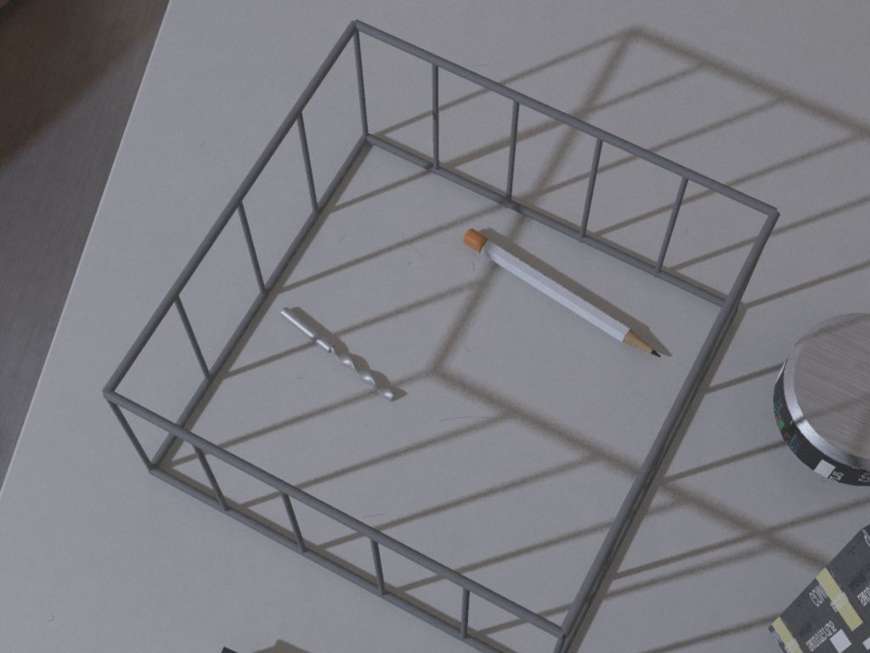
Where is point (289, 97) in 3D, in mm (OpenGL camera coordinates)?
(-84, 133, -845)

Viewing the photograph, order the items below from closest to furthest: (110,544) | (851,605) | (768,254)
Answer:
(851,605) < (110,544) < (768,254)

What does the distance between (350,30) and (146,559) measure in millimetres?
284

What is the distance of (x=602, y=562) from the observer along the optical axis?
2.027 feet

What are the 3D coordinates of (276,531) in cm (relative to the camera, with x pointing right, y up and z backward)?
(-8.0, -10.3, -73.6)

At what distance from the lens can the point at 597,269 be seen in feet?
2.621

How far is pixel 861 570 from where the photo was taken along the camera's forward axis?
1.887 feet

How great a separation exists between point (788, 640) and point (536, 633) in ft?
0.397

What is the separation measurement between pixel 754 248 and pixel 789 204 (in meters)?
0.150

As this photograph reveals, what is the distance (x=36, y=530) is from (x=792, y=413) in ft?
1.268

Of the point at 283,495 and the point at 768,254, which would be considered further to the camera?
the point at 768,254

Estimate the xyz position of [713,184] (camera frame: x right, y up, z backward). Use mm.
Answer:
(132, 67, -691)

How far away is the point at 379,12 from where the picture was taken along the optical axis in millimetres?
869

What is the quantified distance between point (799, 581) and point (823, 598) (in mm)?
102

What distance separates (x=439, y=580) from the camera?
73.0 centimetres

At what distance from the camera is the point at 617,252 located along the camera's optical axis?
79.7 cm

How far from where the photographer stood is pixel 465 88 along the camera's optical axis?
2.778ft

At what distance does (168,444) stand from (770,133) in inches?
14.91

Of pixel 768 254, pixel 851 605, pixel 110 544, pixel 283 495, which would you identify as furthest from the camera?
pixel 768 254

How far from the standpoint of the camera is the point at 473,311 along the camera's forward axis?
789 millimetres

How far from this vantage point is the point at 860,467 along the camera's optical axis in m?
0.720
